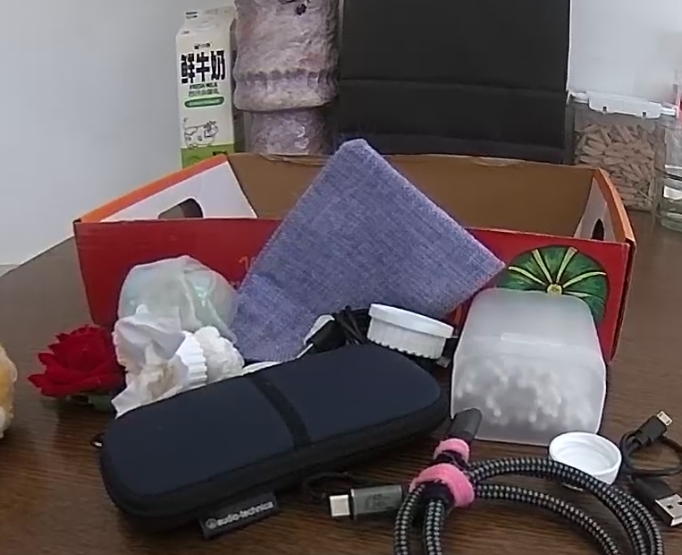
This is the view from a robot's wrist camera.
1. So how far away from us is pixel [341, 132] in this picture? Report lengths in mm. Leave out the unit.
768
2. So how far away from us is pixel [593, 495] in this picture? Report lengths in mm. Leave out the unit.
222
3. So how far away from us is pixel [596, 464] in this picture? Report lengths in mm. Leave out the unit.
242
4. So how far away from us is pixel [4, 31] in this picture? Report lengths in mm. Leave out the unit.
1007
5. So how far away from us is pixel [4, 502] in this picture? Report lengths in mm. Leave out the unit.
254
